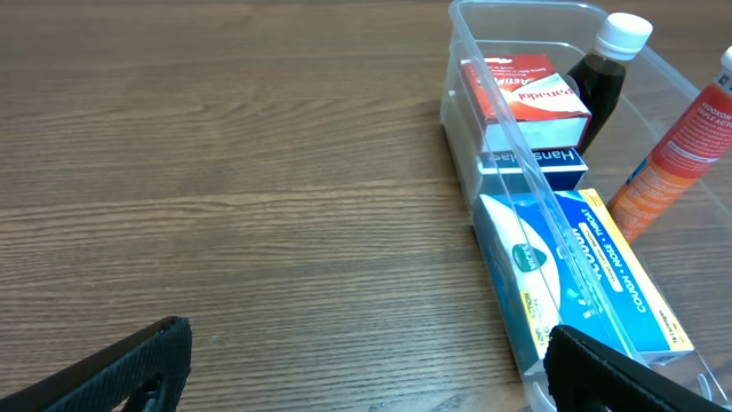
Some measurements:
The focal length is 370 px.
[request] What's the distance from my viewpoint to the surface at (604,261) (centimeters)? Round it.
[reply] 22cm
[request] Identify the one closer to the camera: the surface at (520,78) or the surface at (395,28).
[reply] The surface at (520,78)
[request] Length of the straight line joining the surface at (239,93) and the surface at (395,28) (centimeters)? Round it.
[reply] 24cm
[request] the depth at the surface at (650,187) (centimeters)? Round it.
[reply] 22cm
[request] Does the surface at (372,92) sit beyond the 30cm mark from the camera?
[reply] Yes
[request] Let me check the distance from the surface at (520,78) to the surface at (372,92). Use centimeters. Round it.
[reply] 16cm
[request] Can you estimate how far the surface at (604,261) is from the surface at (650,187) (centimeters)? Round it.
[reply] 6cm
